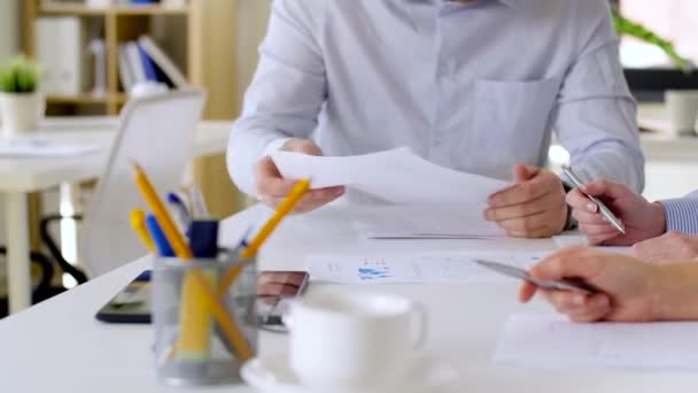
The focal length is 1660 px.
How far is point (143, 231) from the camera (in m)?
1.789
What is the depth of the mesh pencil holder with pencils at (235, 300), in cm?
173.7
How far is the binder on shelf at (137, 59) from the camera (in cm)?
589.2
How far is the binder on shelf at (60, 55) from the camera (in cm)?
597.8
